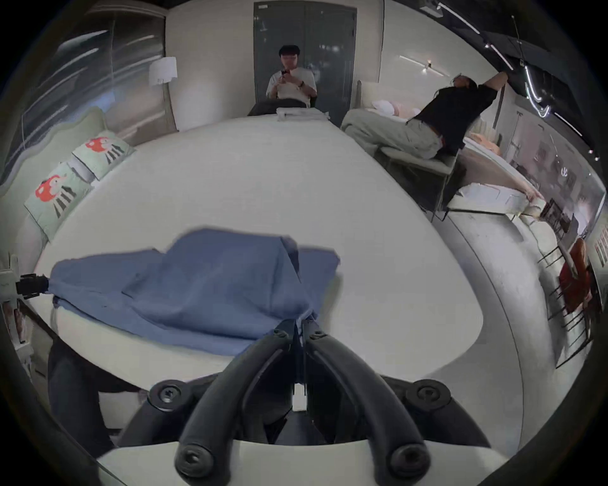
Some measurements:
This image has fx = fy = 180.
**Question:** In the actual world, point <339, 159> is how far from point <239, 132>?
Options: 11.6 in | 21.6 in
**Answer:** 21.6 in

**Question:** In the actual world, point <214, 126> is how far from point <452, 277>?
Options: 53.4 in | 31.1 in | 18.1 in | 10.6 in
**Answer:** 53.4 in

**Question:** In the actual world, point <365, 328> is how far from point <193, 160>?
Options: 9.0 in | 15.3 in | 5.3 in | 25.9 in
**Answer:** 25.9 in

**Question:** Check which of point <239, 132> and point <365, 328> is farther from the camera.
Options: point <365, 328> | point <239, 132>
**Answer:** point <239, 132>

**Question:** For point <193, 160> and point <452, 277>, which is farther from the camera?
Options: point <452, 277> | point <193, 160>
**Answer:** point <193, 160>

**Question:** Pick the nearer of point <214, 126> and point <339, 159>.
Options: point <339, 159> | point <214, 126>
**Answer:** point <339, 159>

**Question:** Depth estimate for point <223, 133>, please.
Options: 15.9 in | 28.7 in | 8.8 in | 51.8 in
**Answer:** 28.7 in

